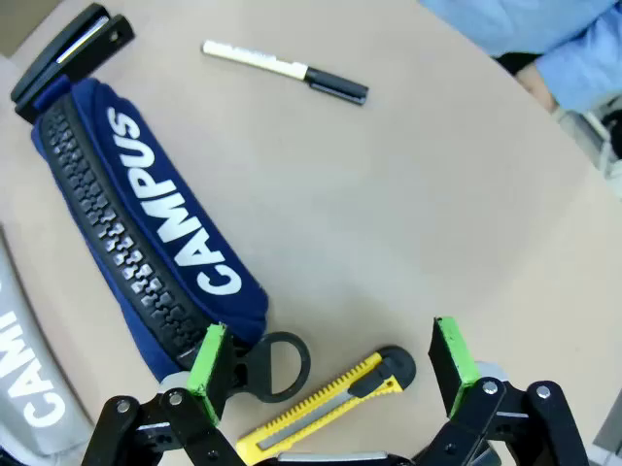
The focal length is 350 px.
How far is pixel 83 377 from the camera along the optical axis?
219 mm

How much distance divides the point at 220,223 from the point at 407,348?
165 mm

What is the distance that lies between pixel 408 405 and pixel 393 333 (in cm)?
6.1

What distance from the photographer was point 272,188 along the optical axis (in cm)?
25.0

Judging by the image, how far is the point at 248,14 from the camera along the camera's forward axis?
0.860 ft

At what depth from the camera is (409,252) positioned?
0.844 feet

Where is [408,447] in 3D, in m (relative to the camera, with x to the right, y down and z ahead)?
(0.078, 0.166, 0.242)

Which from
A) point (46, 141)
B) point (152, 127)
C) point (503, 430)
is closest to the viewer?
point (503, 430)

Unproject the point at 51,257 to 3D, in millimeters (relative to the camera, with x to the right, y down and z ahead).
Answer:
(-203, 15, 225)

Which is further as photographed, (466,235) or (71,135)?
(466,235)

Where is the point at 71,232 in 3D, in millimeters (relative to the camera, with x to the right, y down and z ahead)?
(-184, -5, 229)

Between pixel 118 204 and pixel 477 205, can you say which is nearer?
pixel 118 204

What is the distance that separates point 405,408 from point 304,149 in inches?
8.30

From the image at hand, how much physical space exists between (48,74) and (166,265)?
0.20 meters

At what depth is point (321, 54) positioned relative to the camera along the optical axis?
0.27 m

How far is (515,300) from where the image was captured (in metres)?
0.26

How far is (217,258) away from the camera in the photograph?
211 mm

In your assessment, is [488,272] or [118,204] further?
[488,272]

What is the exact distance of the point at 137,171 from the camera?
0.614 ft

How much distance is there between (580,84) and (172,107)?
0.45 m

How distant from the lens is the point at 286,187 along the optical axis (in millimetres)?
252

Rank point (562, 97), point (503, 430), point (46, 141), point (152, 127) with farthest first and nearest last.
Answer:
point (562, 97) > point (152, 127) > point (46, 141) > point (503, 430)

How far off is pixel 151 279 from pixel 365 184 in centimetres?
16.4
